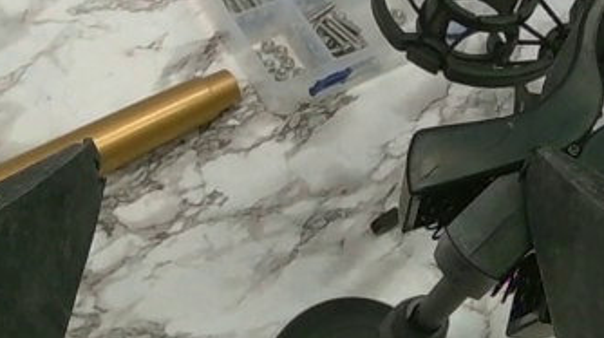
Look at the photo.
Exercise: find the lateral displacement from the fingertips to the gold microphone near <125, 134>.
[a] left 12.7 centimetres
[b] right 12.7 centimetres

a

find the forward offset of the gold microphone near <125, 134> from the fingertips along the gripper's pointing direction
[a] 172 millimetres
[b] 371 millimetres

a

